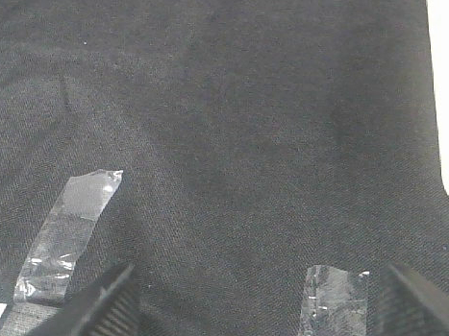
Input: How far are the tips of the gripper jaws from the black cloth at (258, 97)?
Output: Distance from the claw tips to the black cloth at (258, 97) is estimated at 332 mm.
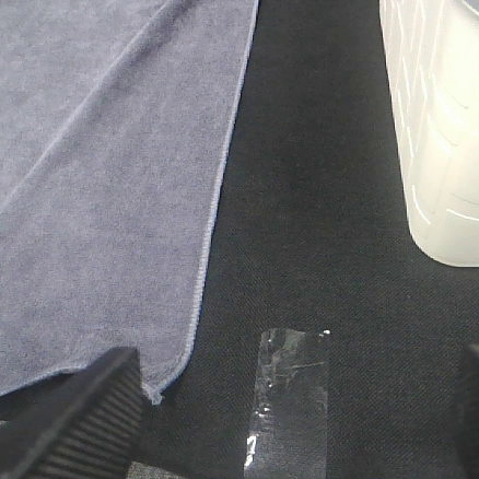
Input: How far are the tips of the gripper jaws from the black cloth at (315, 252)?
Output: Distance from the claw tips to the black cloth at (315, 252) is estimated at 260 mm.
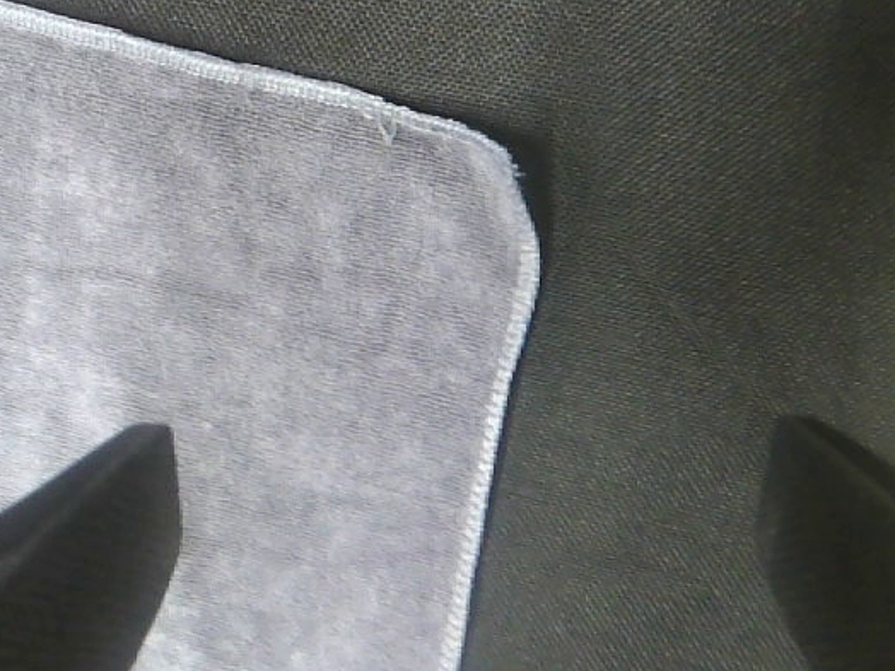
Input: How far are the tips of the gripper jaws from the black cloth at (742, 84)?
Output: Distance from the claw tips to the black cloth at (742, 84) is estimated at 152 mm.
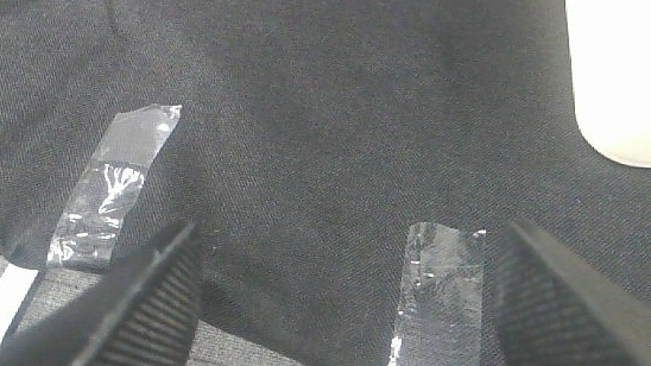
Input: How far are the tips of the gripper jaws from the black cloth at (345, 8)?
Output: Distance from the claw tips to the black cloth at (345, 8) is estimated at 337 mm.
